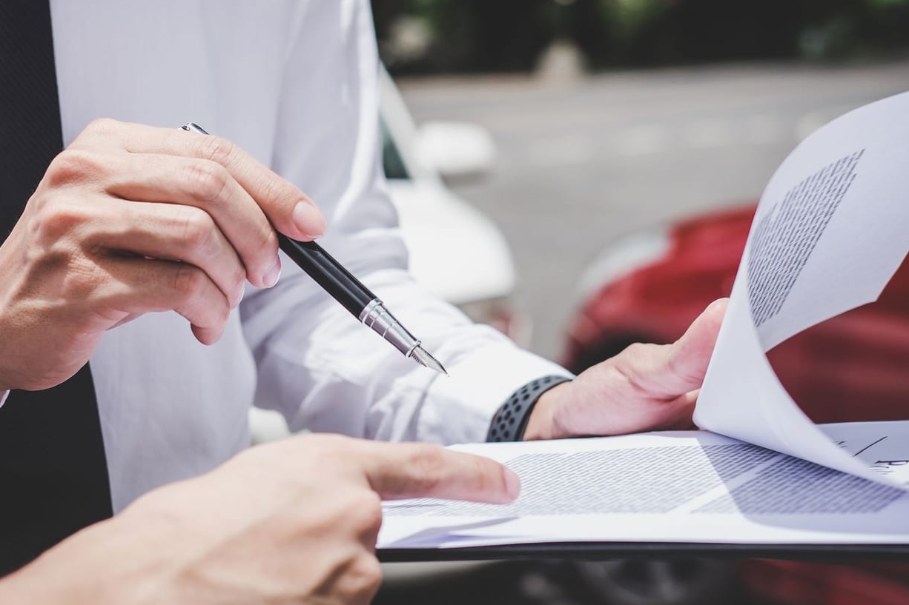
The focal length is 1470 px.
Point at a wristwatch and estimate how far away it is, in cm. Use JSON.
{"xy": [521, 409], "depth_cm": 61.6}
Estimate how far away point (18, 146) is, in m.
0.556
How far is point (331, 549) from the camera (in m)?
0.449
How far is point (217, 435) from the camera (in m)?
0.615
